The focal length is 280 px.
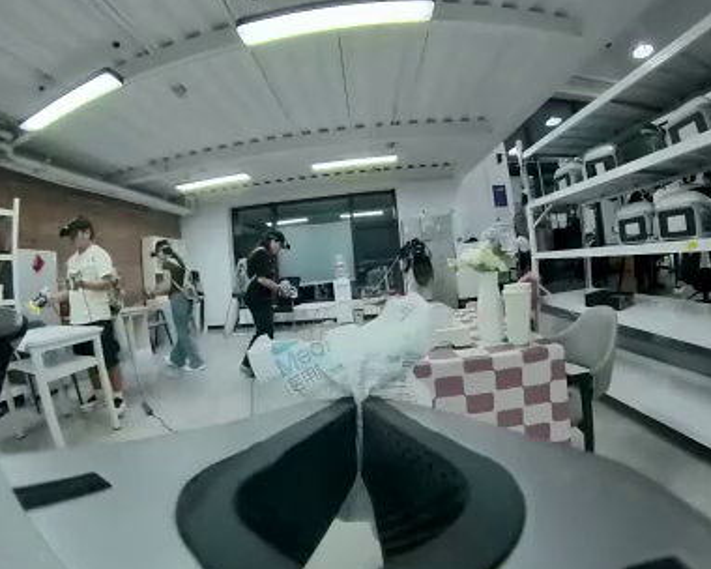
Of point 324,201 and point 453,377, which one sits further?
point 324,201

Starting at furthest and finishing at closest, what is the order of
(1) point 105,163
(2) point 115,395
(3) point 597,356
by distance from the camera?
1. (1) point 105,163
2. (2) point 115,395
3. (3) point 597,356

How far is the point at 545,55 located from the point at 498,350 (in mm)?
3065

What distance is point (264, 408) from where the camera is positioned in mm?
2269

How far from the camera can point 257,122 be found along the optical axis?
3149mm

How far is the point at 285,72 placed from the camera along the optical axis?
7.374 ft

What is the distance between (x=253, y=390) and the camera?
2654mm

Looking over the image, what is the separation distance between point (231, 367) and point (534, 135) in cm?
773.8

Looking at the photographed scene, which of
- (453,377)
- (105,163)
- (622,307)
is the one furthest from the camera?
(105,163)

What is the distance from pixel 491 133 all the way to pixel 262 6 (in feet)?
10.981

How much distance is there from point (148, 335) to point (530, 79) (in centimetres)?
641.1

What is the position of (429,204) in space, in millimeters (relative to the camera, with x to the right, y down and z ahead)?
(1483, -1583, 5387)

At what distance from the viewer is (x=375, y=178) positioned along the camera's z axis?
211.00 inches

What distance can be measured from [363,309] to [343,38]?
14.429 ft

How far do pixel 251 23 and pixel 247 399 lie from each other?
2.913 meters

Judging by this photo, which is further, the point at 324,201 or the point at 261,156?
the point at 324,201

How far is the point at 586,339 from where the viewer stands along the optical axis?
104.6cm

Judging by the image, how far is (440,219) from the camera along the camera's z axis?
512.0 cm

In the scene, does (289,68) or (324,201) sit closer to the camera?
(289,68)

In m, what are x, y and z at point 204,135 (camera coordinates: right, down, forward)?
(-2.055, -1.977, 3.250)

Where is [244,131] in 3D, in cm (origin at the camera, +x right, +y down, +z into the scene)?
(-151.1, -202.5, 332.8)

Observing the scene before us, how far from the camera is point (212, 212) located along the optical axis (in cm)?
537.8

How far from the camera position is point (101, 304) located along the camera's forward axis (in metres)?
1.972
